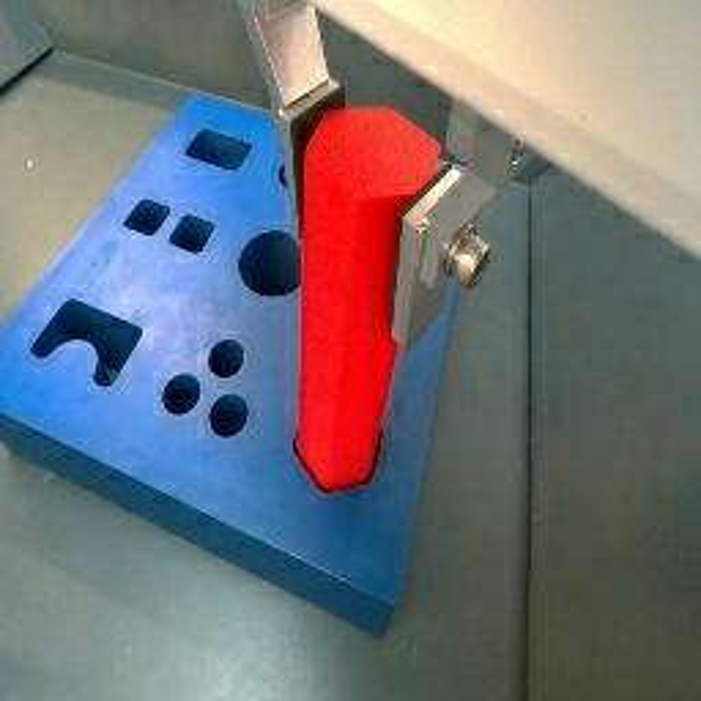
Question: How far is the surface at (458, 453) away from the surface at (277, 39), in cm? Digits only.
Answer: 20

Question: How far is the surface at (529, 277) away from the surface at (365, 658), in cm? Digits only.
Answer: 24

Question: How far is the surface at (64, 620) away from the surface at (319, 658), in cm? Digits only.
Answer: 13

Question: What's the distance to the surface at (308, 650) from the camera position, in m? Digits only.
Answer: 0.21

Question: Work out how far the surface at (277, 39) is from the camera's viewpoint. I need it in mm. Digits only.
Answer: 117

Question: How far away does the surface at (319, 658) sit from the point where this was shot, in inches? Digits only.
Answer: 8

